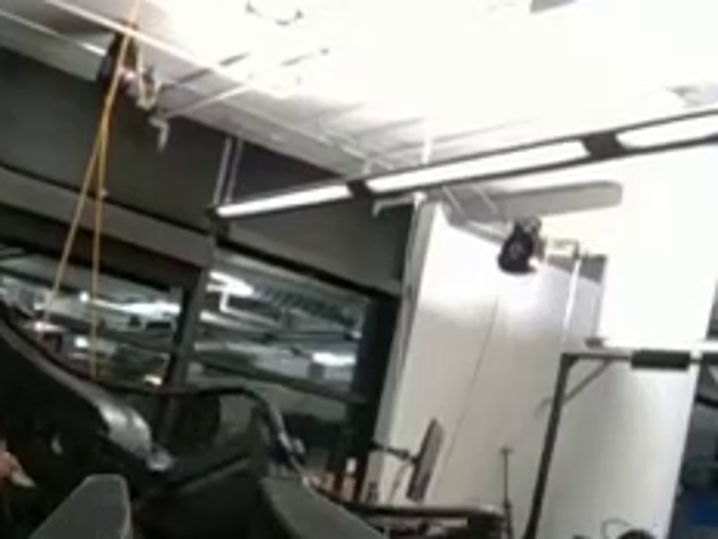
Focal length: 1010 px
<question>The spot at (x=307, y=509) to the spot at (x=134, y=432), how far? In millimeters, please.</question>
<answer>453 millimeters</answer>
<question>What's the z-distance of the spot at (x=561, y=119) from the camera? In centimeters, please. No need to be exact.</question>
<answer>390 centimeters</answer>
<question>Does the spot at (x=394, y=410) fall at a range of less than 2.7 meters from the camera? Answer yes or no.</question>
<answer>No</answer>
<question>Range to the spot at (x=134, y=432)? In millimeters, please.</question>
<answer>528 millimeters</answer>
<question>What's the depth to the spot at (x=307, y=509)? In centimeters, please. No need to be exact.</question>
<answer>9 centimeters</answer>
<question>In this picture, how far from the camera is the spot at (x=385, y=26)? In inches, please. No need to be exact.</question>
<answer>153 inches</answer>
